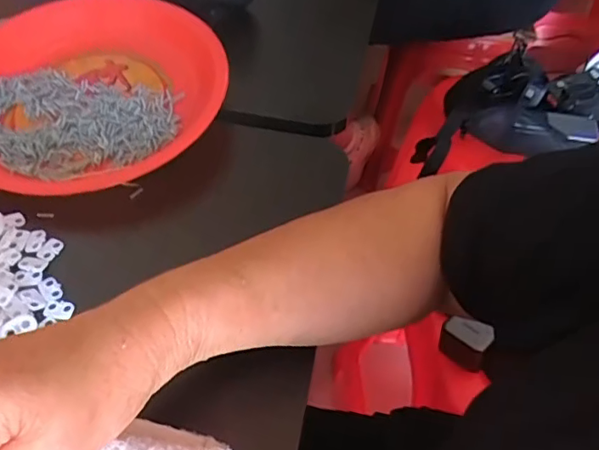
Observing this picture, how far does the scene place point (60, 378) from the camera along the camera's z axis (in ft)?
0.677

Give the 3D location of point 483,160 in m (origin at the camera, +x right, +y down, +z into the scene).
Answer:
(0.286, -0.099, 0.884)

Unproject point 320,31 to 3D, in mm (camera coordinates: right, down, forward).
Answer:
(38, -356, 1057)

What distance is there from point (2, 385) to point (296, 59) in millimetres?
1078

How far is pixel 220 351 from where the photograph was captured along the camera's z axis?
0.917 feet

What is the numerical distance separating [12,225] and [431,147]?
657 mm

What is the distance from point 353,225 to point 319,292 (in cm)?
5.5

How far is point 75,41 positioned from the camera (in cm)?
50.2

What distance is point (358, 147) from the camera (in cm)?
132.6

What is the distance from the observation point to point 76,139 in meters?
0.439

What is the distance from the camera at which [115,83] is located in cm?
47.8

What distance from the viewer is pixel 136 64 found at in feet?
1.627

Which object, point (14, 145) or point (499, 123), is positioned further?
point (499, 123)

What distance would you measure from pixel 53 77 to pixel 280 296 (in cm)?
32.4

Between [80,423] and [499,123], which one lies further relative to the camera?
[499,123]

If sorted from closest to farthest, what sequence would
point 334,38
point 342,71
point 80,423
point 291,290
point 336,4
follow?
point 80,423, point 291,290, point 336,4, point 334,38, point 342,71

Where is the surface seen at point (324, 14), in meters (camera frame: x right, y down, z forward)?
(0.043, -0.364, 0.996)

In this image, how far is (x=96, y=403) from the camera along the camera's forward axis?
0.214 meters

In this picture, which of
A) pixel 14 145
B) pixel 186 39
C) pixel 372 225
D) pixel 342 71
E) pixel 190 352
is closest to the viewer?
pixel 190 352

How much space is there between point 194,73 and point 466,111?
504 mm

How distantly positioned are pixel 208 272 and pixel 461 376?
0.456m

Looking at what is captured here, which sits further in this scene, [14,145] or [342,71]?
[342,71]

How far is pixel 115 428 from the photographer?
223mm
